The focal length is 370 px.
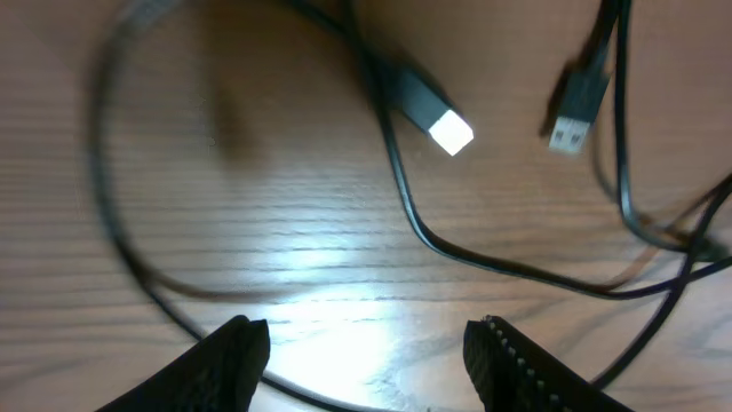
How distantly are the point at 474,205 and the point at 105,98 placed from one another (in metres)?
0.142

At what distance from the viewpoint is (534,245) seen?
17.4 cm

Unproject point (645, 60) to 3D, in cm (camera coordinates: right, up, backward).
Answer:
(11.7, 6.2, -15.5)

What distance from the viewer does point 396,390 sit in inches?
7.32

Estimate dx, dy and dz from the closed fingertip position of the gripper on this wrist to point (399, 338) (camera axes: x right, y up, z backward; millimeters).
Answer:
(15, -29, -81)

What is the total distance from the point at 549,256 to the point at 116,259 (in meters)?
0.186

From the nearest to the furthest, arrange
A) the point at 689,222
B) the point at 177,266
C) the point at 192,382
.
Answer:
1. the point at 192,382
2. the point at 177,266
3. the point at 689,222

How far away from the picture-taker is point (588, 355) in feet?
0.675

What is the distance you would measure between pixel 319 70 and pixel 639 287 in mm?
197

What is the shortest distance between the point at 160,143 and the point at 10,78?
1.76 inches

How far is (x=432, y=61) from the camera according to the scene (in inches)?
5.43

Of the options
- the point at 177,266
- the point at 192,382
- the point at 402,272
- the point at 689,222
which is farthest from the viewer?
the point at 689,222

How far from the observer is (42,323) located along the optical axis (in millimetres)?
140

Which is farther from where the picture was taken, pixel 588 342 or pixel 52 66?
pixel 588 342

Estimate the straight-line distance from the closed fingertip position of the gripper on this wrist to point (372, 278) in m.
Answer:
0.068

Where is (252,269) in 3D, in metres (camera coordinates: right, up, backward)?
(-0.047, -0.025, -0.150)

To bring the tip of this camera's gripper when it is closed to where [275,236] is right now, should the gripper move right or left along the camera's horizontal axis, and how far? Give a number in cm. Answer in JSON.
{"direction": "left", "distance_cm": 3.6}

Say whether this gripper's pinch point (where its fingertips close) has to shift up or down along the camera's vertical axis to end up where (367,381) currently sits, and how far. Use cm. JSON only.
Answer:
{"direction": "down", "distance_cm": 5.1}

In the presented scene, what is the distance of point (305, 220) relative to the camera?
5.83 inches

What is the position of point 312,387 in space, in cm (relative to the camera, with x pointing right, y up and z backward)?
(-2.7, -8.5, -17.5)

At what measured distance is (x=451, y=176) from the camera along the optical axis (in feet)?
0.506

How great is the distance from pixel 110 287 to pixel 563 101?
190 mm

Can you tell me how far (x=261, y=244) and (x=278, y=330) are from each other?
0.041 metres

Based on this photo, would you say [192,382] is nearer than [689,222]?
Yes

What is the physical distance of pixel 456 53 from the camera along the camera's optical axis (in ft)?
0.455

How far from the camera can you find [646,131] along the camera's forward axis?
166 millimetres
